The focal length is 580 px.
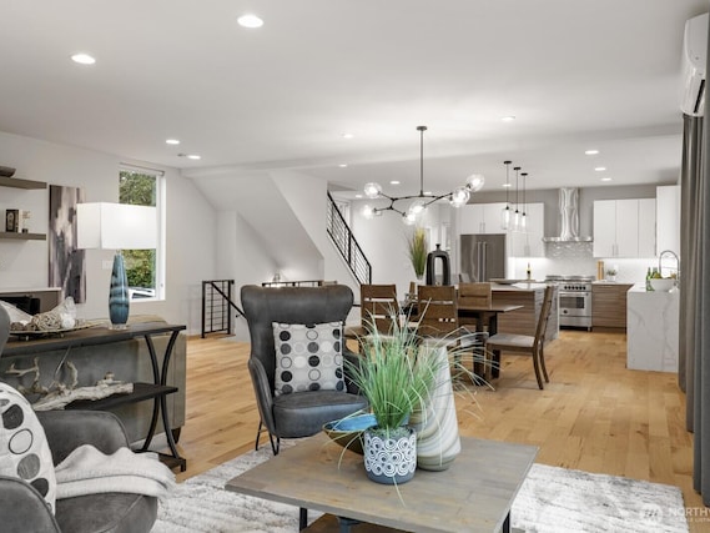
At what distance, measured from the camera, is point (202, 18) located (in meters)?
3.41

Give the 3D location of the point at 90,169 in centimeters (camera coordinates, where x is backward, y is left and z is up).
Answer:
(-751, 342, 126)

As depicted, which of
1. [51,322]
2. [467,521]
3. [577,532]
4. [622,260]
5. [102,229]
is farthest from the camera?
[622,260]

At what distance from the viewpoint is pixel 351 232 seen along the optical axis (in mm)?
11438

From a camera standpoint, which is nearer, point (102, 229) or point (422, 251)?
point (102, 229)

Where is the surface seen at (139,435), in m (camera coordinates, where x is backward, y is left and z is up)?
(-3.57, 1.33, -1.04)

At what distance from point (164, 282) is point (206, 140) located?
2.77 m

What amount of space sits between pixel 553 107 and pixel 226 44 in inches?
121

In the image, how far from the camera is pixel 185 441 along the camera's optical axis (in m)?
3.84

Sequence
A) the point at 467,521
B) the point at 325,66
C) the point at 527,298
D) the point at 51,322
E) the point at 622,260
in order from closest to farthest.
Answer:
1. the point at 467,521
2. the point at 51,322
3. the point at 325,66
4. the point at 527,298
5. the point at 622,260

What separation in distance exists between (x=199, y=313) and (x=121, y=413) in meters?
5.86

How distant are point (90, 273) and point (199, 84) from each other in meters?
3.94

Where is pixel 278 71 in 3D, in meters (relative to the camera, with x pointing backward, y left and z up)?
(-4.34, 0.57, 1.46)

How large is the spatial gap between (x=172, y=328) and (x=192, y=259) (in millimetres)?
5900

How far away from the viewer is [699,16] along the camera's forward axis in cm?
330

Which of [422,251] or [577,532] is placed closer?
[577,532]

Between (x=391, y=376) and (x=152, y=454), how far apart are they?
114cm

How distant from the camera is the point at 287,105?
5.24m

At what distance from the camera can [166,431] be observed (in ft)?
11.1

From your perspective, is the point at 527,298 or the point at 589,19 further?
the point at 527,298

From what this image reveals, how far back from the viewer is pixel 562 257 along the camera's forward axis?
35.3 feet

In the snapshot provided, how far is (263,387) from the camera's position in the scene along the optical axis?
324 centimetres

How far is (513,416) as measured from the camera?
4506 millimetres
